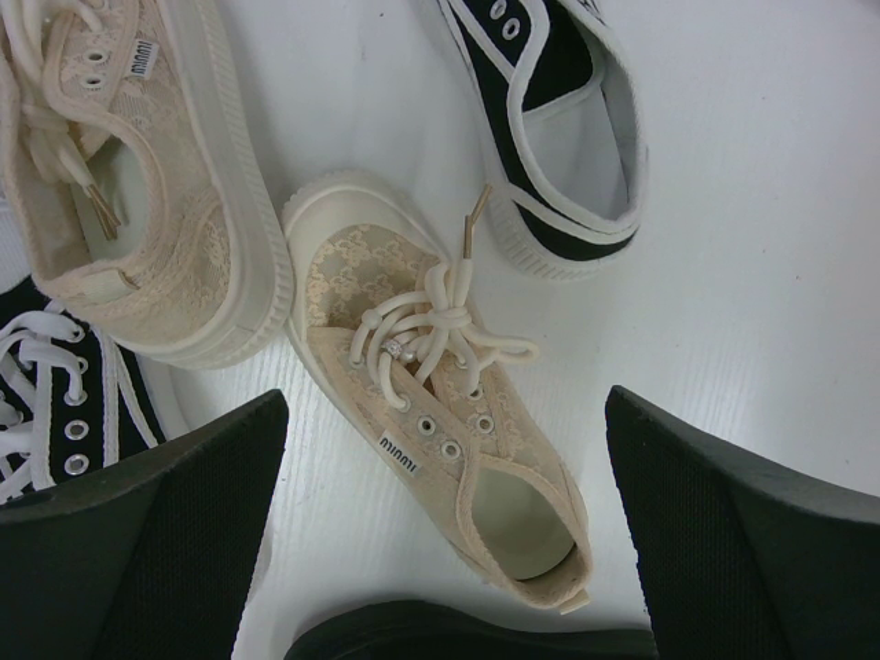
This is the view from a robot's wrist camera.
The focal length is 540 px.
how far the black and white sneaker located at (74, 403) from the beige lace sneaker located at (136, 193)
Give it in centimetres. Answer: 10cm
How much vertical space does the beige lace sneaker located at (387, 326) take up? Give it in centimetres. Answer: 8cm
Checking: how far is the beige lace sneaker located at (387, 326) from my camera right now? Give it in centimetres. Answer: 26cm
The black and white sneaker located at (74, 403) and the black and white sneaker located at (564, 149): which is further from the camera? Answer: The black and white sneaker located at (564, 149)
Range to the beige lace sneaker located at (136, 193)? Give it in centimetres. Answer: 23cm
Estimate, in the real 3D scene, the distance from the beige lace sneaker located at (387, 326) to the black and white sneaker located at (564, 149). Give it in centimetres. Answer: 14cm
